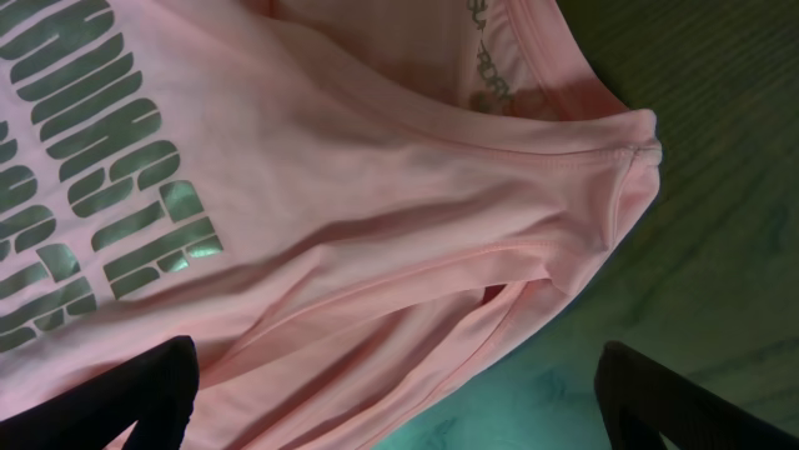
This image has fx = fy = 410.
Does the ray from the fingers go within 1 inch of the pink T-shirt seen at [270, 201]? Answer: no
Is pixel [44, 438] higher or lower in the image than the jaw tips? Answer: lower
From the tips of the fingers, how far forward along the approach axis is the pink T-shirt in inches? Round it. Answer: around 5 inches
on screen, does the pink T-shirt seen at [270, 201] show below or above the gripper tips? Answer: above
